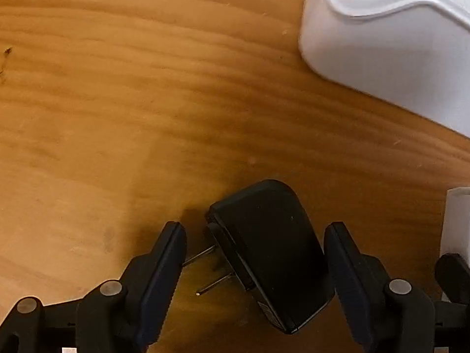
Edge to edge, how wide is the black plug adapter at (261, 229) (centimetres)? 3.4 centimetres.
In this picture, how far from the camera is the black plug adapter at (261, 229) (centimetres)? 10.7 centimetres.
